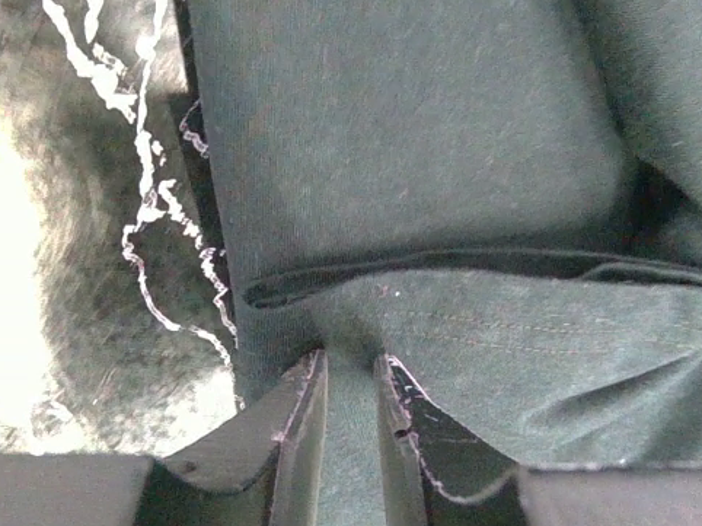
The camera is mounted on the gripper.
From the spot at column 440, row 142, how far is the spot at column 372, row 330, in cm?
5.1 centimetres
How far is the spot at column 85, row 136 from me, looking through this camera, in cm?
11.8 centimetres
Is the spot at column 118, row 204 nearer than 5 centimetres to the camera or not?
no
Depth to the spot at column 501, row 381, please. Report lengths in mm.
163 millimetres
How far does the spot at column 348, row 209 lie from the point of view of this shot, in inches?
5.6 inches
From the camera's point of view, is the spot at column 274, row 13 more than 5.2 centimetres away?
yes
